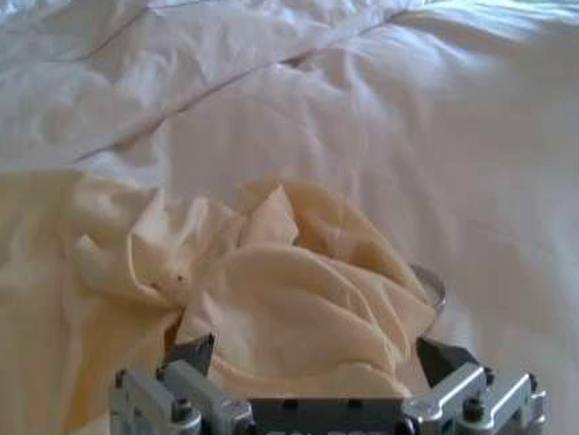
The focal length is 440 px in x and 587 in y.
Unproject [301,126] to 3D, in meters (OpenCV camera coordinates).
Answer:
(0.016, -0.087, 0.554)

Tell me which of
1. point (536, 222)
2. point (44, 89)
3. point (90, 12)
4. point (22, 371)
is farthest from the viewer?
point (90, 12)

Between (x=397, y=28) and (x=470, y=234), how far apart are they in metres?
0.50

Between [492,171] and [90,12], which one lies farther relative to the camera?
[90,12]

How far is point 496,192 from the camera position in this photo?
46.5 centimetres

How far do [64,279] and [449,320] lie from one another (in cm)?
31.9

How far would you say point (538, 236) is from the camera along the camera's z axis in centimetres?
41.2

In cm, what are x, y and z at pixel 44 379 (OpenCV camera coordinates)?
(-17.6, 8.7, 31.3)

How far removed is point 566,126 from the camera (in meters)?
0.56

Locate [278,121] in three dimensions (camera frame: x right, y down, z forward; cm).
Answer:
(-1.3, -9.4, 56.4)

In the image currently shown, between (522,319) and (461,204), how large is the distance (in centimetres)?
12.6

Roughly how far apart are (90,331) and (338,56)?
51.5 centimetres

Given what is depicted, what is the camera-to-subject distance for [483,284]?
37.7 cm

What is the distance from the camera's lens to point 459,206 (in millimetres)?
450

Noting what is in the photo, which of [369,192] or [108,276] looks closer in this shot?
[108,276]

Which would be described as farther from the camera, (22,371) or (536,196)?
(536,196)

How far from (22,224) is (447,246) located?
16.18 inches

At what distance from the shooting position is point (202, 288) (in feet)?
1.05

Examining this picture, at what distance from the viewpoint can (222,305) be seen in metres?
0.32

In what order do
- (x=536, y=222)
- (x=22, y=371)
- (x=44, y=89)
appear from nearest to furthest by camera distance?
(x=22, y=371)
(x=536, y=222)
(x=44, y=89)

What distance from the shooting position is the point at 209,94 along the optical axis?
25.31 inches

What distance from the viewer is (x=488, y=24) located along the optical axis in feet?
2.77

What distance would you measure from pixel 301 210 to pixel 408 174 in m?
0.16
